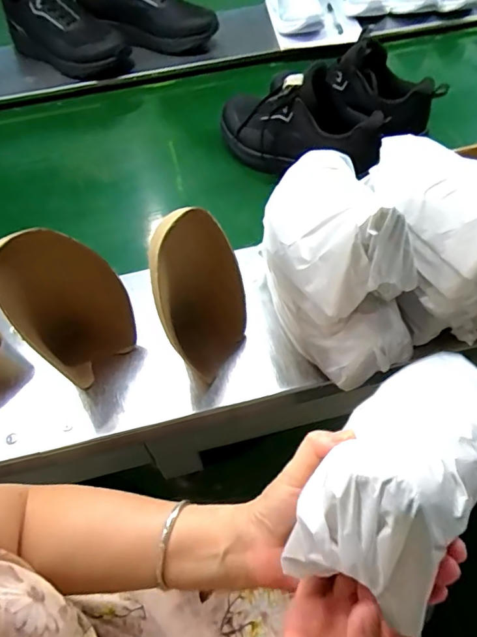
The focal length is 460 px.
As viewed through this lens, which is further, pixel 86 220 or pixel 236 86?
pixel 236 86

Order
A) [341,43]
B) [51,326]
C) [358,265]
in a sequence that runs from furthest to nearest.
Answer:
[341,43] > [51,326] > [358,265]

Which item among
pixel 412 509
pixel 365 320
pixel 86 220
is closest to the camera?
pixel 412 509

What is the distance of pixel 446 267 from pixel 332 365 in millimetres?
145

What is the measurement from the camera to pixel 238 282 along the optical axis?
516 mm

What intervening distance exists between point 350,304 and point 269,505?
17.8 centimetres

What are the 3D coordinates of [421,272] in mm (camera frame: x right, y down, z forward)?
(179, -45, 450)

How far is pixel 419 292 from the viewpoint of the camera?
1.511ft

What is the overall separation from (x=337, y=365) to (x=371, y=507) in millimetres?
250

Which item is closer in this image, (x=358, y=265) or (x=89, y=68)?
(x=358, y=265)

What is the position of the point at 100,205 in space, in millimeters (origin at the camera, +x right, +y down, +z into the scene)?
(-230, -188, 770)

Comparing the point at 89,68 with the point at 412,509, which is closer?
the point at 412,509

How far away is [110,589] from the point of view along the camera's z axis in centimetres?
35.5

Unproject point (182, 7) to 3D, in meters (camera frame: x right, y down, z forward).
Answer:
(-0.114, -0.630, 0.933)

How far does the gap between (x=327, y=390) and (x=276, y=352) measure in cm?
7.6

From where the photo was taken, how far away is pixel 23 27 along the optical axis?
0.954m

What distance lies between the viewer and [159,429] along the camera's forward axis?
518 mm

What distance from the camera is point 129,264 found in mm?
649

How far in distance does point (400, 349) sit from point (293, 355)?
14.6 cm

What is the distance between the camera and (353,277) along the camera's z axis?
1.247ft

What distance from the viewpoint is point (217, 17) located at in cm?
97.2

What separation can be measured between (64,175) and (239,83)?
0.447 m

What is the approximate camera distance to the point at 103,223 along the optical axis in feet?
2.396
